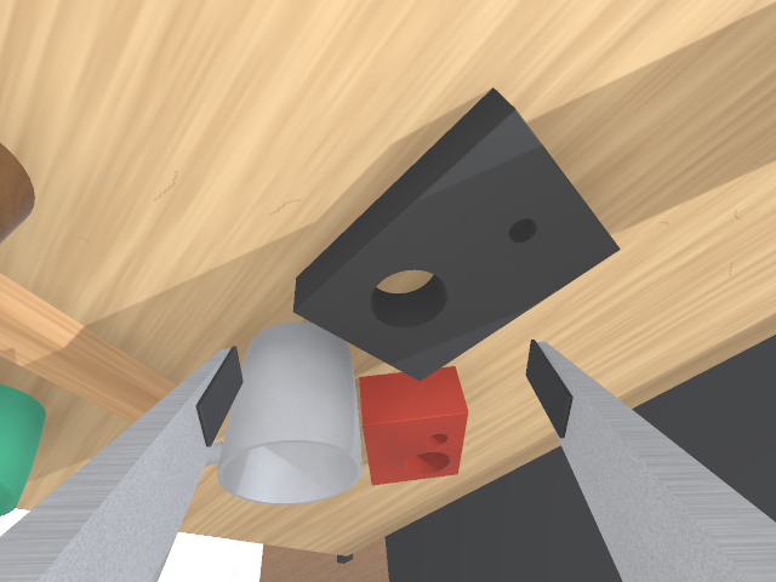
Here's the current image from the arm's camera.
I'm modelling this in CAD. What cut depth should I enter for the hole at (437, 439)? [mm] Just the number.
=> 6
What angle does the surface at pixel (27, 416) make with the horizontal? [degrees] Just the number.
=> 77
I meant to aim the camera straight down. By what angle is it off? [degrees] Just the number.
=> 42
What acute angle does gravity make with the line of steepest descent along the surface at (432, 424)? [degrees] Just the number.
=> 90
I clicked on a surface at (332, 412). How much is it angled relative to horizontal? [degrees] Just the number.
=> 89
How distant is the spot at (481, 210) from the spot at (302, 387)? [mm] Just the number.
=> 120
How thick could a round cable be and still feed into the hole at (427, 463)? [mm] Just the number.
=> 34
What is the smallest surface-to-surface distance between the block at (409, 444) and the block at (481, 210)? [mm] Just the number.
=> 24
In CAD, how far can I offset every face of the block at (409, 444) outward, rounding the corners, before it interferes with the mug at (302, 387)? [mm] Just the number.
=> 10
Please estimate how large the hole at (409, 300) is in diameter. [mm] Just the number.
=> 39
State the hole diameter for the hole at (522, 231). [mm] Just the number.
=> 13
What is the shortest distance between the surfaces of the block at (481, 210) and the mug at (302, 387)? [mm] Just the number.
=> 17
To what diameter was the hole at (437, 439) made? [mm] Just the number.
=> 15
